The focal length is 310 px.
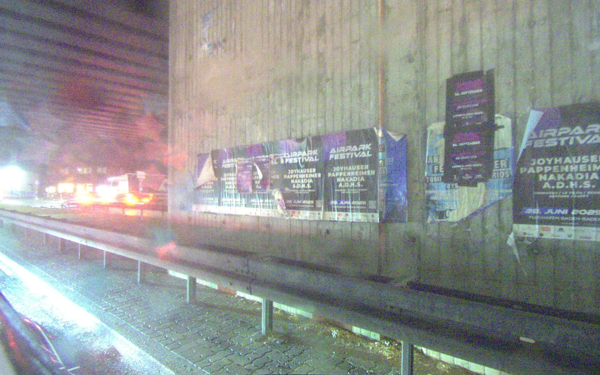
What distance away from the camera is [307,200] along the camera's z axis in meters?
3.24

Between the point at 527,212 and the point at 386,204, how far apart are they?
988 mm

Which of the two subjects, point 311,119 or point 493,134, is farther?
point 311,119

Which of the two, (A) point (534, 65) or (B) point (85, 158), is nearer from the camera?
(A) point (534, 65)

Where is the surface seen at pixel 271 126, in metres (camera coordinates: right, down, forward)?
(-0.28, -0.67, 3.58)

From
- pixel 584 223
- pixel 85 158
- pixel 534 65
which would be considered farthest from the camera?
pixel 85 158

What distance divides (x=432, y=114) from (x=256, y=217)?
2196 mm

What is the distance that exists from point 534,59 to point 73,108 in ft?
52.9

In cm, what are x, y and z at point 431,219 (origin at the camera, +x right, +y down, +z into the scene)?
(107, 25, 245)

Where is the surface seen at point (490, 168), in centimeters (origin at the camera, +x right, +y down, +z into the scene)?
(139, -12, 222)

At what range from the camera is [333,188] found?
3.01 m

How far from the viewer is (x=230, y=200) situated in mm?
4031

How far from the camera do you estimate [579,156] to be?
6.31ft

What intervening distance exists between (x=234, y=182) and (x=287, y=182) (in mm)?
877

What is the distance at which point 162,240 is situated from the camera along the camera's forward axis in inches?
346

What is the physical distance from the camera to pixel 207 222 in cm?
437

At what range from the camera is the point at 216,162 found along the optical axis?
4.20 metres

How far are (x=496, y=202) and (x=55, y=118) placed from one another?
737 inches

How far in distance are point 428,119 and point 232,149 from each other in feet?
8.05

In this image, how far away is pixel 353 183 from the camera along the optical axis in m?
2.89

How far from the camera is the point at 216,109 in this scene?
4.21 metres

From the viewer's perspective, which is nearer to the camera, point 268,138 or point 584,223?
point 584,223

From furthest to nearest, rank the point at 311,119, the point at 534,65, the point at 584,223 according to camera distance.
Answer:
the point at 311,119 → the point at 534,65 → the point at 584,223
